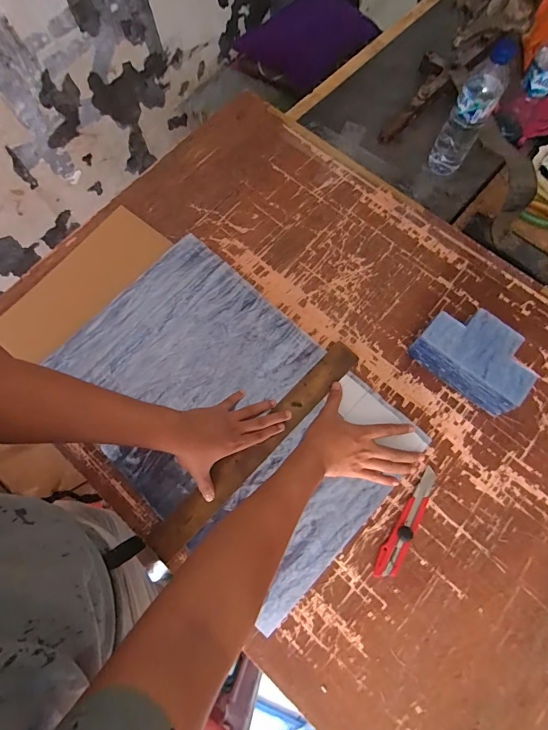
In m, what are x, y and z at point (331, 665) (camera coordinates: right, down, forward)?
(0.080, 0.416, 0.511)

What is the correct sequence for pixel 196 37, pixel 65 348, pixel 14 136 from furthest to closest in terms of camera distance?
1. pixel 196 37
2. pixel 14 136
3. pixel 65 348

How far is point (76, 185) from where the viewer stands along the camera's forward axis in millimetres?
1068

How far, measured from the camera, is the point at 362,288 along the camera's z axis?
2.238 feet

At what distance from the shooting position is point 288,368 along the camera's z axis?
63.3 centimetres

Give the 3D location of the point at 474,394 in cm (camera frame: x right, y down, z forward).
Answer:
(32.2, 4.7, 59.3)

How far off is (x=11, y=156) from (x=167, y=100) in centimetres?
47.3

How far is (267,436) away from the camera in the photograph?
1.894 feet

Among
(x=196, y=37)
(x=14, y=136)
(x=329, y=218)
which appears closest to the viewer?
(x=329, y=218)

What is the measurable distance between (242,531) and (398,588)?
0.294m

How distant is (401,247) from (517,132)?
15.35 inches

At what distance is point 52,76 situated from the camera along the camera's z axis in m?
0.844

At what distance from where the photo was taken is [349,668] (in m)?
0.508

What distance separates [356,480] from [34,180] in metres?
1.088

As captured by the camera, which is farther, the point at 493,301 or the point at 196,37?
the point at 196,37

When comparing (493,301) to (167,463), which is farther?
(493,301)

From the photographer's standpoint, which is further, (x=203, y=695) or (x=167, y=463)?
(x=167, y=463)

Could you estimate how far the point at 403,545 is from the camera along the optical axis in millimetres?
544

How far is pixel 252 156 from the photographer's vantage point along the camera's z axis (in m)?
0.774

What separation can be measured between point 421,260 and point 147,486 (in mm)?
630

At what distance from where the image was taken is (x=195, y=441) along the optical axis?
49.8cm

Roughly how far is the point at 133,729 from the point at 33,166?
45.70 inches

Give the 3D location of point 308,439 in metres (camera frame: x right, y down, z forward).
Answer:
(0.050, 0.106, 0.528)
